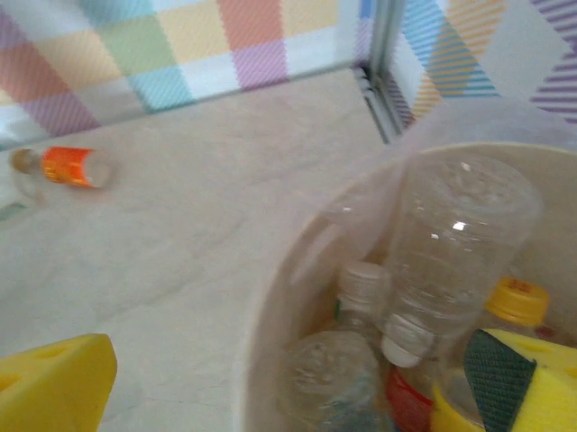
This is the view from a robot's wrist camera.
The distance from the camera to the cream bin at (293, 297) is 0.218 m.
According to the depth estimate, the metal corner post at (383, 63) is 0.627 m from the camera.
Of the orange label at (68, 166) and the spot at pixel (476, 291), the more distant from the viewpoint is the orange label at (68, 166).
